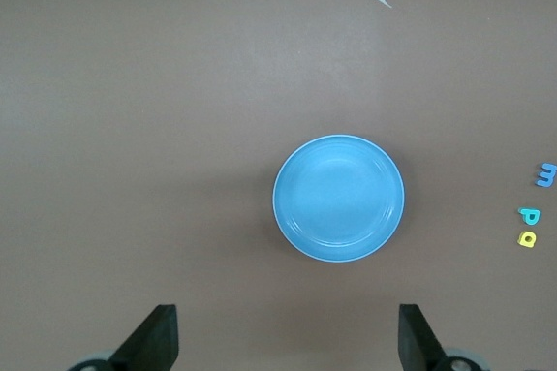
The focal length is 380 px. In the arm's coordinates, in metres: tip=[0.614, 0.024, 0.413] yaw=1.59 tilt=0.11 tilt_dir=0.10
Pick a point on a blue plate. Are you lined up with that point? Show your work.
Blue plate: pixel (339, 190)
Going straight down, the gripper lands at: (303, 158)
Error right in the picture ≈ 0.054 m
Error up in the picture ≈ -0.051 m
Picture right, in the arm's axes = (cos(yaw), sin(yaw)) = (cos(1.59), sin(1.59)) = (-0.019, 1.000)
Picture up, in the arm's axes = (-sin(yaw), cos(yaw)) = (-1.000, -0.019)
Move = error right × picture right + error up × picture up = 0.054 × (-0.019, 1.000) + (-0.051) × (-1.000, -0.019) = (0.050, 0.055) m
Goal = tip + move = (0.614, 0.024) + (0.050, 0.055) = (0.664, 0.079) m
Length of the move = √(0.050² + 0.055²) = 0.074 m
Lined up (within 0.02 m)? 0.074 ≥ 0.02, so no
